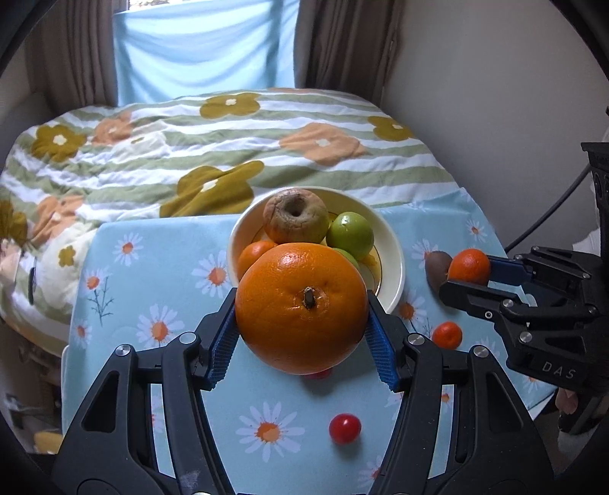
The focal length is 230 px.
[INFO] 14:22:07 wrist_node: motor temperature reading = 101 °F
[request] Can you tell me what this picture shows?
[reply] A gripper holds an orange fruit above a table with a bowl of fruit, while another gripper reaches in from the right.
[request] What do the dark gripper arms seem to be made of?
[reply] Black plastic or metal
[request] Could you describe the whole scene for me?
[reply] A black gripper with blue pads holds an orange fruit over a table covered in a light blue flowered cloth, where a bowl of fruit and a few small round items sit. A second black gripper comes in from the right. Behind the table is a bed with striped, flowered bedding, and a blue cloth hangs in front of a window between dark curtains.
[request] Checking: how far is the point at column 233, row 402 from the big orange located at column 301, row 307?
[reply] Roughly 7.2 inches
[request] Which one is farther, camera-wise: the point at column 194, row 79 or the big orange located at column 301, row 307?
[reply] The point at column 194, row 79
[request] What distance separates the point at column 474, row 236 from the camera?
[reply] Roughly 13.7 inches
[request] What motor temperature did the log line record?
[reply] The log line recorded a motor temperature of 101 °F.
